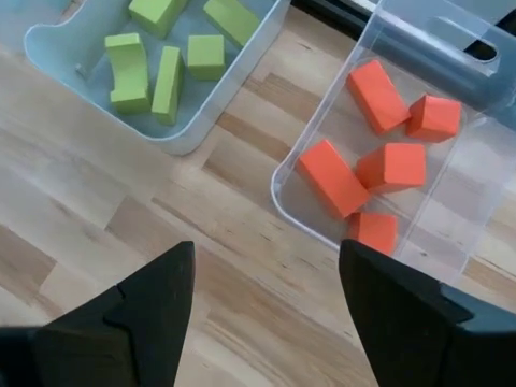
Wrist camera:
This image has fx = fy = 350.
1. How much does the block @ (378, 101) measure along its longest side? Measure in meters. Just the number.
0.062
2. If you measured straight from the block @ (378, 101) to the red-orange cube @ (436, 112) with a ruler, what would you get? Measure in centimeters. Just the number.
4.7
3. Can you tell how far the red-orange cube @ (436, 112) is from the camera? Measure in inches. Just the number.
11.4
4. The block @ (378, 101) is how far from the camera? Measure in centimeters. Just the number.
30.5
